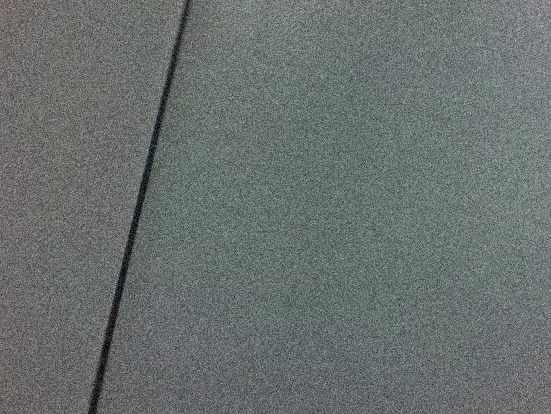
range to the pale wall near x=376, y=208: 15.4 in
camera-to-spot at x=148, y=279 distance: 14.1 in
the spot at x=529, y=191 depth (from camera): 16.3 in
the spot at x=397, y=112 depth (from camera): 16.8 in
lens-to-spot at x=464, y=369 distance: 13.9 in
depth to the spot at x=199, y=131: 16.1 in
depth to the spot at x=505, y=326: 14.5 in
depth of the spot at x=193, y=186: 15.4 in
